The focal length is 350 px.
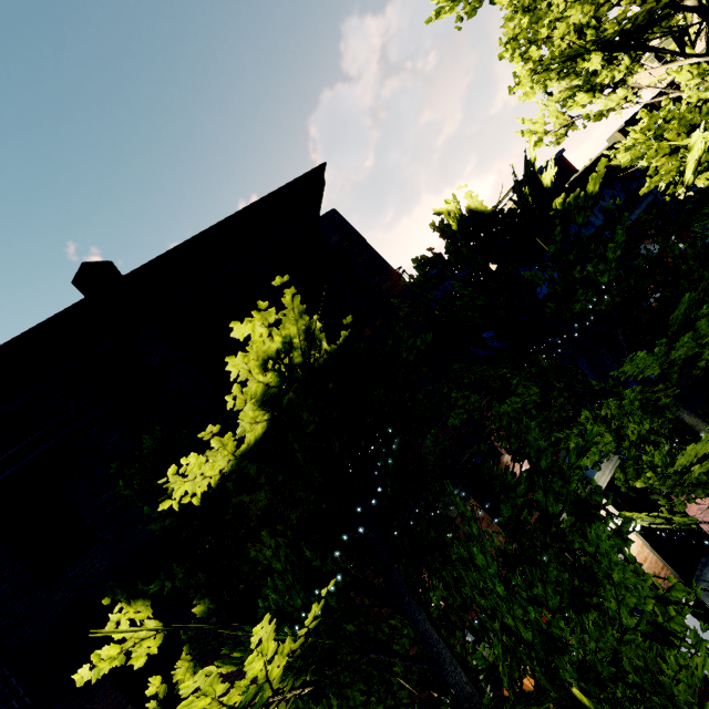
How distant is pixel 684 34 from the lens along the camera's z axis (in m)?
30.2

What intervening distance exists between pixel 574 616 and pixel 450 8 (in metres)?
14.5

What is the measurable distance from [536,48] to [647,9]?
234cm

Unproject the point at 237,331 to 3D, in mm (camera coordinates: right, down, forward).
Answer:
(-1075, -209, 3262)

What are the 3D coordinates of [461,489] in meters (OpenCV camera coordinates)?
(2.40, 3.02, 7.96)

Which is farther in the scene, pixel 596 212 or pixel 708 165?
pixel 596 212

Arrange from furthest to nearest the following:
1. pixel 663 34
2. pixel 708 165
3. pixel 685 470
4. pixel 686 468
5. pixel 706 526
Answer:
pixel 663 34, pixel 706 526, pixel 685 470, pixel 686 468, pixel 708 165

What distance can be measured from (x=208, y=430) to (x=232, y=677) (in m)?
5.78

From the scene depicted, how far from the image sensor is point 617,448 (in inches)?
204

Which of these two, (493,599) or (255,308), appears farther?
(255,308)

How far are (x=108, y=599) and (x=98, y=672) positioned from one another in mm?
578

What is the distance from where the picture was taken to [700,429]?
5.85m

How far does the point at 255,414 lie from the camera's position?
3.53 metres

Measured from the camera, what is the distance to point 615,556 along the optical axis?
10.2 ft

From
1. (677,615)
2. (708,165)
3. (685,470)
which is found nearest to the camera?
(677,615)

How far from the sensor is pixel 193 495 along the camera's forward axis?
351 cm

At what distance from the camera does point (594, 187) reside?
176 inches

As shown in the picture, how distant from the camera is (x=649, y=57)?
32219 millimetres

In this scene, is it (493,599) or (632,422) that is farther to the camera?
(632,422)

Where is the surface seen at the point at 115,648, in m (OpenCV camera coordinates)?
(-2.21, 2.72, 3.28)

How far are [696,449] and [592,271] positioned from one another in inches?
109

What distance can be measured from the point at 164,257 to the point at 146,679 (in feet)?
25.3

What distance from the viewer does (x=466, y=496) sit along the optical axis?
793cm
